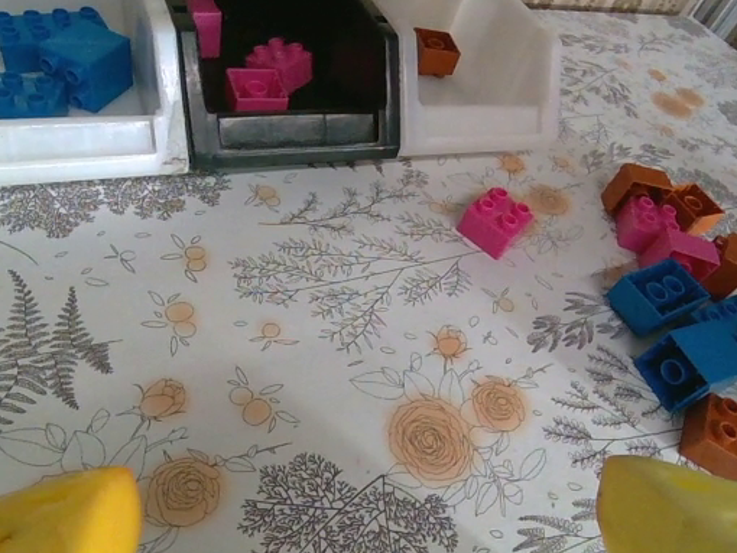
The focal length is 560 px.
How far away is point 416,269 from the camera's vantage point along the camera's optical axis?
1.035 feet

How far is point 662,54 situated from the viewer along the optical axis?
1.998 ft

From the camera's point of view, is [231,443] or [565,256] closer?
[231,443]

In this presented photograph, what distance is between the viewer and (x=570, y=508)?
0.246 meters

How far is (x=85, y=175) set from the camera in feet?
0.871

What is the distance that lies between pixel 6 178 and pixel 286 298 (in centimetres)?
13.9

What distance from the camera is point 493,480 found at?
0.808 feet

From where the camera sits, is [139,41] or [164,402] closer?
[164,402]

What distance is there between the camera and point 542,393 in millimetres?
283

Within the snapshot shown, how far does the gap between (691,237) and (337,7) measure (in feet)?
0.861

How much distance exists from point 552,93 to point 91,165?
0.283 meters

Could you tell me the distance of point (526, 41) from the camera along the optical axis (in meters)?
0.382

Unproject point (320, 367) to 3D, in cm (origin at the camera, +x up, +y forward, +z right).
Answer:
(-4.2, 26.0, -2.3)

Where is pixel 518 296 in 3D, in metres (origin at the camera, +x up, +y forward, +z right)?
(-0.012, 0.322, 0.085)

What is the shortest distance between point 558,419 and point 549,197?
173mm

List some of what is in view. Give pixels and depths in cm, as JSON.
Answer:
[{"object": "counter", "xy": [324, 370], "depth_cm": 26.0}]

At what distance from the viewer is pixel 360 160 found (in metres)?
0.364

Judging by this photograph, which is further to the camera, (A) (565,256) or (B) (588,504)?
(A) (565,256)
